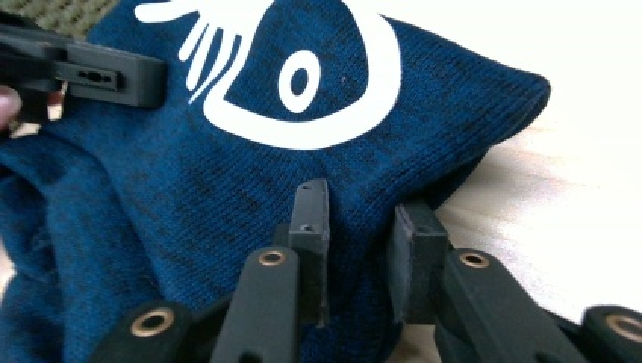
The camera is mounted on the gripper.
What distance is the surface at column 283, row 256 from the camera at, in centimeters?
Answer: 6.6
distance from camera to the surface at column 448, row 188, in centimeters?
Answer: 10.3
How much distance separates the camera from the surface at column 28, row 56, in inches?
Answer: 5.6
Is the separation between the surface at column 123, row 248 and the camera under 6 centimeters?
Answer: no
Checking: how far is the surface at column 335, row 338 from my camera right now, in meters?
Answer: 0.088
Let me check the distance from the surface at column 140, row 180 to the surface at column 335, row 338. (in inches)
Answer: 4.1
